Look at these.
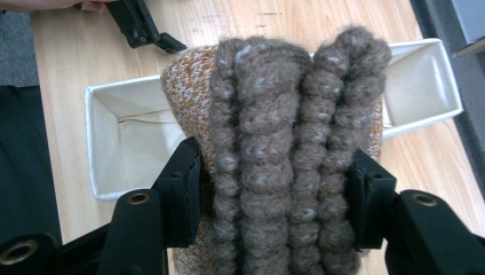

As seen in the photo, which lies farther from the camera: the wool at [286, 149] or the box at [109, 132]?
The box.
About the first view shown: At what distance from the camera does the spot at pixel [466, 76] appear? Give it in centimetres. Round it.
124 cm.
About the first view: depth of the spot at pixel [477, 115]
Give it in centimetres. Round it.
123 cm.
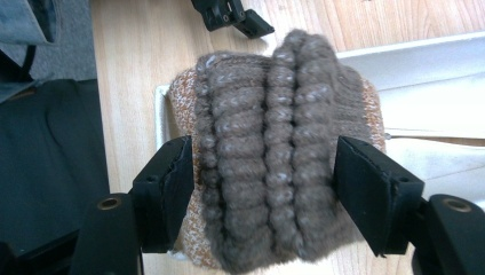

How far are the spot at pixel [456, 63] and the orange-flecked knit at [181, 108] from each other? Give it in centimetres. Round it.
23 cm.
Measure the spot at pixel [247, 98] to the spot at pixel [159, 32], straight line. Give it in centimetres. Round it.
19 cm.
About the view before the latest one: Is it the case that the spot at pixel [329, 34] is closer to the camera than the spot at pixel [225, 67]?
No.
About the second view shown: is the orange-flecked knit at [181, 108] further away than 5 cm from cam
Yes.
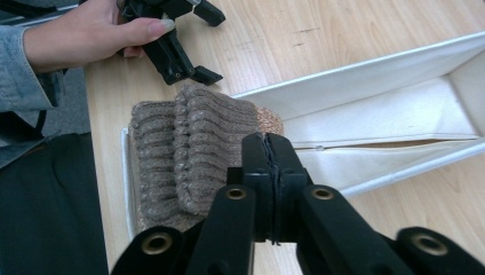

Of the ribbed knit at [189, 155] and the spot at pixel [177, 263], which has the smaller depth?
The spot at pixel [177, 263].
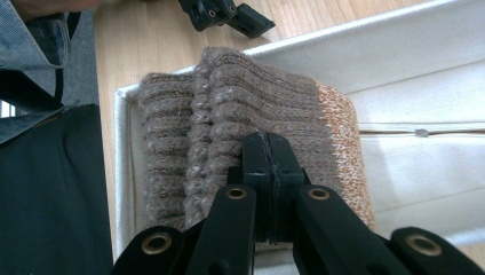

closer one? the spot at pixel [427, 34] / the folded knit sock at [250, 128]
The folded knit sock at [250, 128].
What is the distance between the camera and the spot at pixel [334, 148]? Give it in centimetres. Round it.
13 cm.
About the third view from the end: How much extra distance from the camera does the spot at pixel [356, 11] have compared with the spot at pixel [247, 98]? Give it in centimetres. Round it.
15 cm.
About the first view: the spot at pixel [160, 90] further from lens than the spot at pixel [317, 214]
Yes.
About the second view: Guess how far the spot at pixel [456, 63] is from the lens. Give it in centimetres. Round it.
21 cm.
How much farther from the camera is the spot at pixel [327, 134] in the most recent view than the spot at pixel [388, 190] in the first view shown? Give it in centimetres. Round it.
6 cm.
